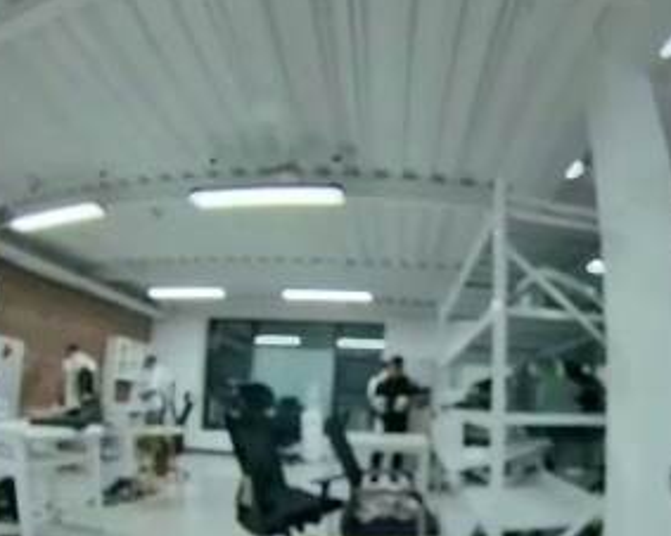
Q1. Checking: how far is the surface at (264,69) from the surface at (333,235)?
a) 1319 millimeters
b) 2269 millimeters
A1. b)

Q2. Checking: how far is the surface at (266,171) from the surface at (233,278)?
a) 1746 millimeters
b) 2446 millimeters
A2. b)

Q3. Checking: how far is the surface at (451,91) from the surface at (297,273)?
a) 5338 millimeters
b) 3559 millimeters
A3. b)

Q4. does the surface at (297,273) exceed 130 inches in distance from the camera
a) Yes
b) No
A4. a)

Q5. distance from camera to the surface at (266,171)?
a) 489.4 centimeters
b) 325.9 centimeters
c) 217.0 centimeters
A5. b)

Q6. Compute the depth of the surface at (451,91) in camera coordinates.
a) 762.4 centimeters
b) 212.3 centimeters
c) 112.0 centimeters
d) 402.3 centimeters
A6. b)

